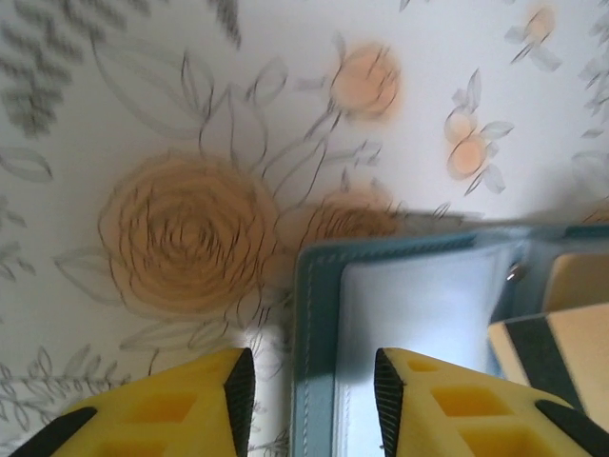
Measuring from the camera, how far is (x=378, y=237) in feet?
0.345

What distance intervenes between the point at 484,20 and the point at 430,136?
34mm

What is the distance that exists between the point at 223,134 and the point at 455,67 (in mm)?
66

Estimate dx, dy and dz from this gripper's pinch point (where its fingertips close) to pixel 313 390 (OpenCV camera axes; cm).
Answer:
(0.0, 0.8, 0.4)

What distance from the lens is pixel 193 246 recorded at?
0.089 m

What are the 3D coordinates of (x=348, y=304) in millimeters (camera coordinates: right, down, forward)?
(10, 19, 94)

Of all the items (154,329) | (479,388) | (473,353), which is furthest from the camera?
(473,353)

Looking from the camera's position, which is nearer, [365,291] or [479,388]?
[479,388]

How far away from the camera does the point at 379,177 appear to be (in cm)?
10.1

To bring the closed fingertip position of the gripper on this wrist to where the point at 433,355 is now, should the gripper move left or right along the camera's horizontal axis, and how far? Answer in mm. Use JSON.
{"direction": "right", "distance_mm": 36}

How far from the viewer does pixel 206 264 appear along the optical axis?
0.297 ft

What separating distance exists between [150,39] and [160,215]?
0.037 meters

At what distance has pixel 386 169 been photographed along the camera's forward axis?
0.101 meters

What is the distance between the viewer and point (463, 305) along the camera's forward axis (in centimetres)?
11.2

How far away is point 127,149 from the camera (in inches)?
3.10

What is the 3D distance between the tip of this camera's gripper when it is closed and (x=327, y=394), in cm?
1.2

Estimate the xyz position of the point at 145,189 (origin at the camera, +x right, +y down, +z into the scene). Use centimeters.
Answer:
(-3.6, -0.9, 8.2)

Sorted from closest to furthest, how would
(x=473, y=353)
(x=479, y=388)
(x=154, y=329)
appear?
(x=479, y=388), (x=154, y=329), (x=473, y=353)

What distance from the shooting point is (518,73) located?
0.108m

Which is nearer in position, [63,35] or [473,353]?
[63,35]

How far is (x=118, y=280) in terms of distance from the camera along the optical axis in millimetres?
85

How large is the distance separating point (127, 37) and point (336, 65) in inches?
1.81

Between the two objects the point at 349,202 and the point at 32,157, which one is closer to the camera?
the point at 32,157

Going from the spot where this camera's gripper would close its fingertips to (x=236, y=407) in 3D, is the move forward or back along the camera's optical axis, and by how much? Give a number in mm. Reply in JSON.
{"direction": "back", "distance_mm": 17}

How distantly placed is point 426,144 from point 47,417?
11.8cm

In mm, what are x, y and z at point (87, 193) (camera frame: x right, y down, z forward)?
(-47, -8, 78)
